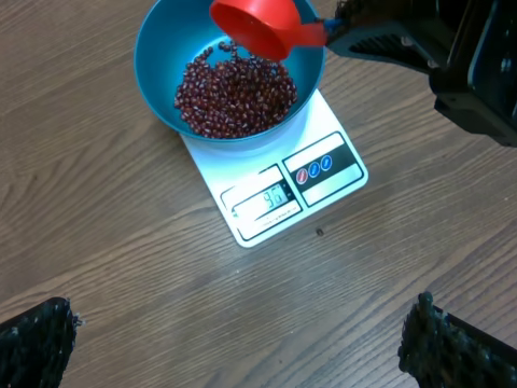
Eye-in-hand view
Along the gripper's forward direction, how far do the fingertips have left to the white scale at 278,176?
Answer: 26.2 cm.
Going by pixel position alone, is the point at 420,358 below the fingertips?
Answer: Yes.
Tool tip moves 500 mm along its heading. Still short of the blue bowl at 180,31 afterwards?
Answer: No.
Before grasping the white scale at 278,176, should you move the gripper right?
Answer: Yes.
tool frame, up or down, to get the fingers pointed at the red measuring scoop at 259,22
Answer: Up.
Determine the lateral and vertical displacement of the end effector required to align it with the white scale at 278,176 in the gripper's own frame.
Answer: Right by 3.4 cm, down by 6.9 cm.
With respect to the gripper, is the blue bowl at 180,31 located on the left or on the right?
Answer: Left.
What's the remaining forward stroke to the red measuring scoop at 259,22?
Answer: 19.0 cm.
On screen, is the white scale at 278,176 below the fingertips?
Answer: No.
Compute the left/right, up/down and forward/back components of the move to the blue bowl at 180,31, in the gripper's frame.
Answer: Left by 6.6 cm, up by 6.5 cm, forward by 31.7 cm.
